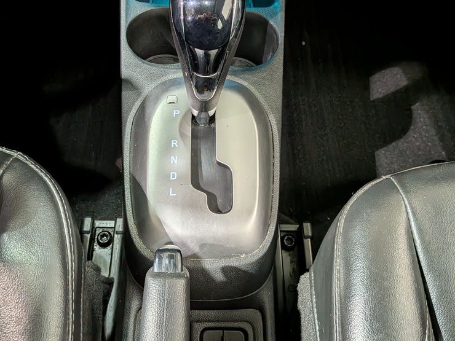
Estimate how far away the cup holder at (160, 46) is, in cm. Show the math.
Edges: (125, 34), (278, 41)
Physical size ≈ 16.1 cm
Apparent size = √((278 - 125)² + (41 - 34)²) = 153 px
Focal length ≈ 440 px
Depth = focal length × physical size / apparent size = 440 × 16.1 / 153 = 46.3 cm
